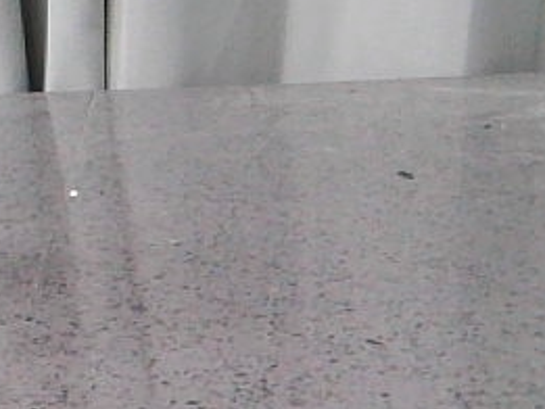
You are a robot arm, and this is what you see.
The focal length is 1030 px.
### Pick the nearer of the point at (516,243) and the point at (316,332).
point at (316,332)

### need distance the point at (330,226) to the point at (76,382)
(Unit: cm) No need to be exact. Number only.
16

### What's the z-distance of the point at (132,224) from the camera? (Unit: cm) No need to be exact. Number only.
45

